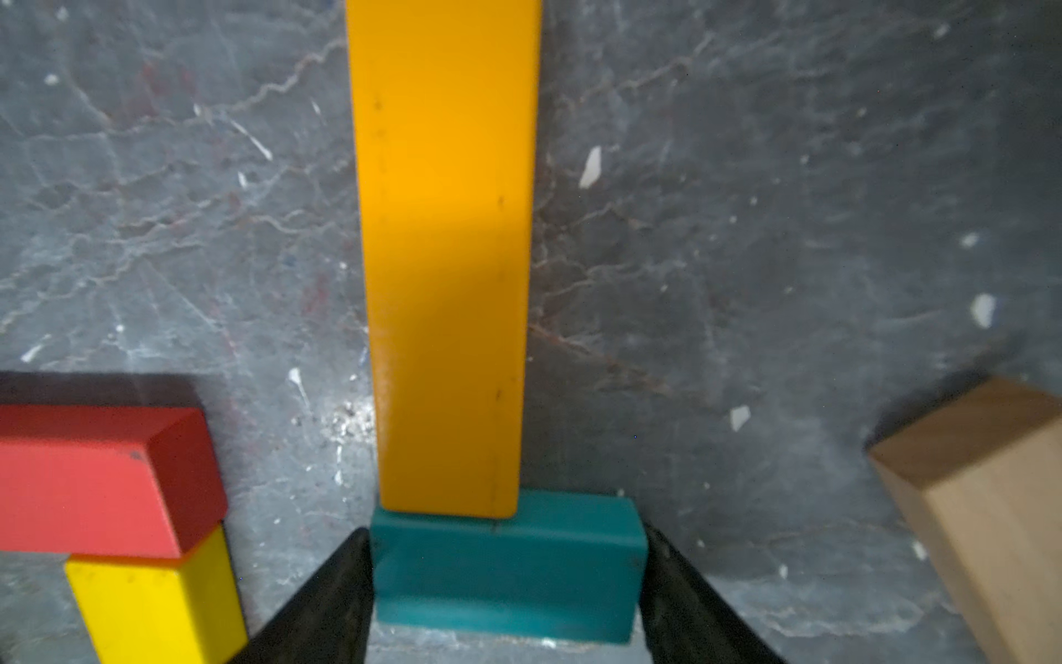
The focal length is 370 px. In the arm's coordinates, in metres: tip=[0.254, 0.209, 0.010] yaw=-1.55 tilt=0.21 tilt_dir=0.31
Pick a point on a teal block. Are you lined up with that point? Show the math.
Teal block: at (506, 563)
Spot straight below the gripper: (519, 544)
Offset right in the image ≈ -0.002 m
Offset up in the image ≈ 0.007 m, ignoring height (the point only appears below the landing spot because of the viewpoint)
Image right, in the arm's axes = (cos(yaw), sin(yaw)) = (cos(-1.55), sin(-1.55)) = (0.021, -1.000)
Image up, in the arm's axes = (-sin(yaw), cos(yaw)) = (1.000, 0.021)
Move = offset right × image right + offset up × image up = -0.002 × (0.021, -1.000) + 0.007 × (1.000, 0.021) = (0.007, 0.002) m
New position = tip + move = (0.254, 0.209) + (0.007, 0.002) = (0.261, 0.211) m
Distance to move = √(0.007² + 0.002²) = 0.007 m
Lined up (within 0.02 m)? 0.007 < 0.02, so yes
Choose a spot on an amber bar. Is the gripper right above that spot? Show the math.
Amber bar: at (442, 259)
Spot straight below the gripper: (519, 544)
Offset right in the image ≈ -0.013 m
Offset up in the image ≈ 0.067 m
Image right, in the arm's axes = (cos(yaw), sin(yaw)) = (cos(-1.55), sin(-1.55)) = (0.021, -1.000)
Image up, in the arm's axes = (-sin(yaw), cos(yaw)) = (1.000, 0.021)
Move = offset right × image right + offset up × image up = -0.013 × (0.021, -1.000) + 0.067 × (1.000, 0.021) = (0.067, 0.014) m
New position = tip + move = (0.254, 0.209) + (0.067, 0.014) = (0.321, 0.223) m
Distance to move = √(0.067² + 0.014²) = 0.068 m
Lined up (within 0.02 m)? 0.068 ≥ 0.02, so no
